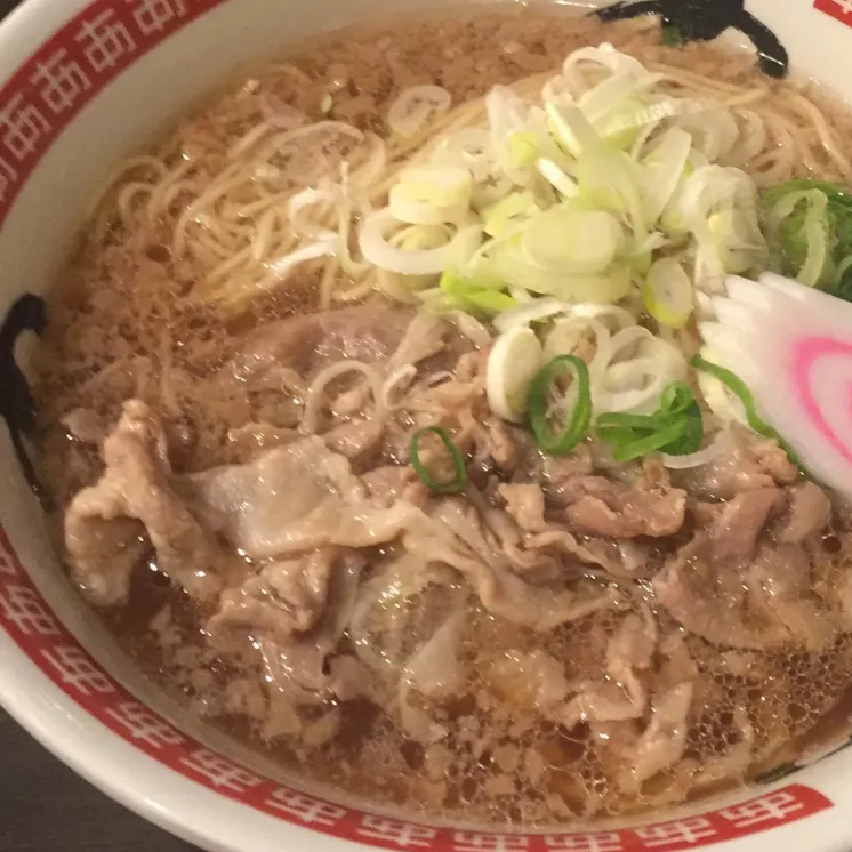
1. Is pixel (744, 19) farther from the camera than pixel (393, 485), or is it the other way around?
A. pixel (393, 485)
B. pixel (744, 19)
B
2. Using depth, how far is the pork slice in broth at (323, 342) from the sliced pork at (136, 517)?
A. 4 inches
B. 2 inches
B
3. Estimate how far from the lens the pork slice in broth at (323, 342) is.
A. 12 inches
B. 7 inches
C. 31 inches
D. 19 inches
A
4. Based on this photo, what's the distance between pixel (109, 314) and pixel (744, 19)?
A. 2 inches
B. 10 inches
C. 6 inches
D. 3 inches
C
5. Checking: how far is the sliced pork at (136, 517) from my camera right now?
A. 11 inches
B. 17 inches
A
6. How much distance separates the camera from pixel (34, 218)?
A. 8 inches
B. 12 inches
B
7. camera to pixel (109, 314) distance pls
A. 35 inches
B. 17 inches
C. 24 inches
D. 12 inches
D
